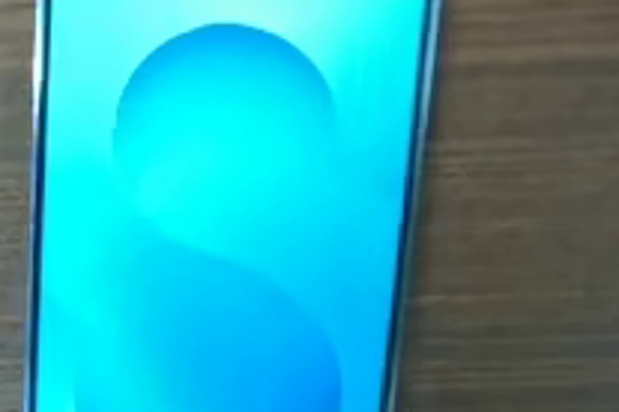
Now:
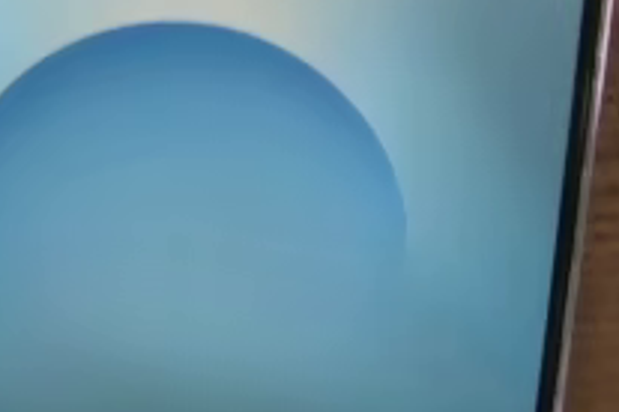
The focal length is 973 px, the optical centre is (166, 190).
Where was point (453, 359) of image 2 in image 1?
[362, 227]
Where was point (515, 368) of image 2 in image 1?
[393, 232]
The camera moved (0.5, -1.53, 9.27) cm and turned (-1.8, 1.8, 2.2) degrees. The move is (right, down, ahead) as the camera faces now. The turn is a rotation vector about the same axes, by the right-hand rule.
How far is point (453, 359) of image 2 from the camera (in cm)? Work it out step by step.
In image 1: (362, 227)
Lens distortion: small
Without the rotation = (362, 227) rotated by (1.8, -1.8, -2.2) degrees = (331, 189)
Disparity in y = 189 − 359 = -170 px
Pixels from centre = 189 − 190 = -1 px
Depth = (focal length × move down − pixels from centre × move ahead) / disparity = (973 × (-1.53) − (-1) × 9.27) / (-170) = (-1488.69 − (-9.27)) / (-170) = -1479.42 / (-170) = 8.7 cm
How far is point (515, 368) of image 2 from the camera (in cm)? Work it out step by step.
In image 1: (393, 232)
Lens distortion: small
Without the rotation = (393, 232) rotated by (1.8, -1.8, -2.2) degrees = (362, 193)
Disparity in y = 193 − 368 = -175 px
Pixels from centre = 193 − 190 = 3 px
Depth = (focal length × move down − pixels from centre × move ahead) / disparity = (973 × (-1.53) − 3 × 9.27) / (-175) = (-1488.69 − 27.81) / (-175) = -1516.5 / (-175) = 8.7 cm
